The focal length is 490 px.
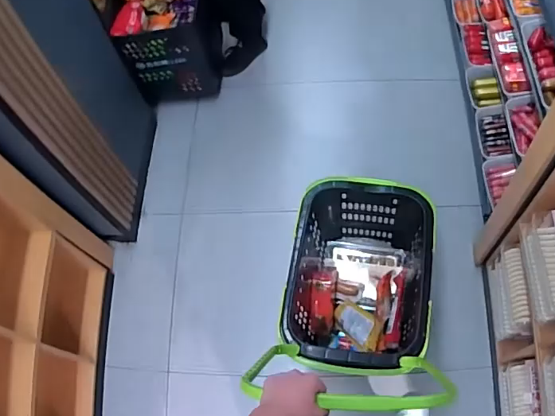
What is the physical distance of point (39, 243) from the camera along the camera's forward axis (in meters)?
1.333

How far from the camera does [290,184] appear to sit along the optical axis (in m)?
1.887

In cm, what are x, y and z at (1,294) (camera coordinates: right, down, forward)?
(-83.2, 26.0, 128.8)

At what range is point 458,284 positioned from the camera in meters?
1.502

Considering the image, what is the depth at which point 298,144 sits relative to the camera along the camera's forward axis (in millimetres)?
1966

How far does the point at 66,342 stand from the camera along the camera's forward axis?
147.4 cm

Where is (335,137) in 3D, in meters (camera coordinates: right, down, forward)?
(0.232, -0.281, 1.939)

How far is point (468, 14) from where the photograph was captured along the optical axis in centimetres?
170.3

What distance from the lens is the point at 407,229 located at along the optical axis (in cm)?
138.1

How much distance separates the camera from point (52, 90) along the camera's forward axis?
3.716 ft

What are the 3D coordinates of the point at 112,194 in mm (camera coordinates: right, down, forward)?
(-546, -39, 1554)

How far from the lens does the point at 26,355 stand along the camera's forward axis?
3.888ft
